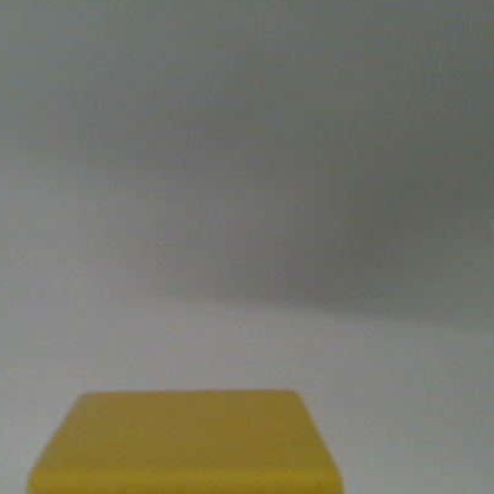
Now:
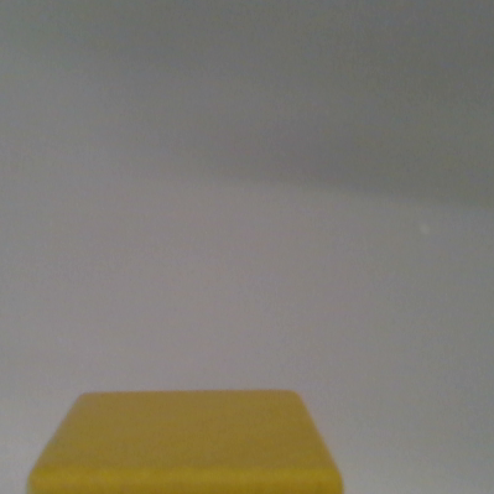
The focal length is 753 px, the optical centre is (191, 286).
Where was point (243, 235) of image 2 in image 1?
[255, 233]
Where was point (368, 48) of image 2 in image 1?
out of view
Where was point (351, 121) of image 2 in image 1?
[401, 78]
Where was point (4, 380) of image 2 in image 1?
out of view
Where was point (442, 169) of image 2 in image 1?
out of view
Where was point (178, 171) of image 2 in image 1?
[168, 146]
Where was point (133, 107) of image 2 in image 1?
[106, 58]
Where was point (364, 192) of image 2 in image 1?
[419, 174]
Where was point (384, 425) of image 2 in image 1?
[442, 485]
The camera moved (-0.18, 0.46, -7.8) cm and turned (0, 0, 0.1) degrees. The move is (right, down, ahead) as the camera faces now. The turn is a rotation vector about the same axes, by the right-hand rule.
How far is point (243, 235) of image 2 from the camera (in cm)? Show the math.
Same point in image 1: (255, 233)
Lens distortion: small
Without the rotation = (255, 233) rotated by (0, 0, -0.1) degrees = (255, 233)
Disparity in x = 255 - 243 = 12 px
Pixels from centre = 255 - 191 = 64 px
Depth = (focal length * move right - pixels from centre * move ahead) / disparity = (753 * (-0.18) - 64 * (-7.8)) / 12 = (-135.54 - (-499.2)) / 12 = 363.66 / 12 = 30.3 cm
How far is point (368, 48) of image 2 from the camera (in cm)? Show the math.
Same point in image 1: out of view, so can't triangulate
Depth by eye: about 29.6 cm
